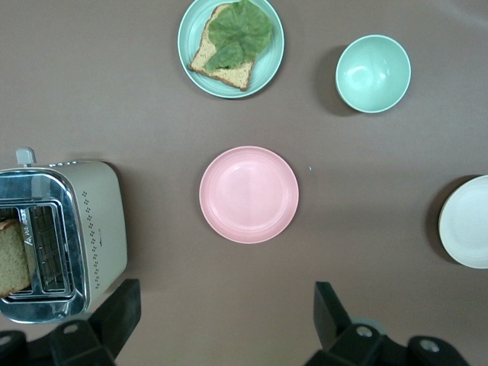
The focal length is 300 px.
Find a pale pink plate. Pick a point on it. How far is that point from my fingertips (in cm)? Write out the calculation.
Where the fingertips would meet: pixel (227, 298), depth ≈ 16.4 cm
Pale pink plate: pixel (249, 194), depth ≈ 61.5 cm
Forward = object depth − fingertip depth = 61.5 − 16.4 = 45.1 cm
Right of the fingertips ≈ 1.7 cm
Down from the fingertips ≈ -4.5 cm
Distance = √(forward² + right² + down²) = √(45.1² + 1.7² + (-4.5)²) = 45.4 cm
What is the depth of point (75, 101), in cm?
58.9
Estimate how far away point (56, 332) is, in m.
0.10
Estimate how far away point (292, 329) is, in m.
0.66
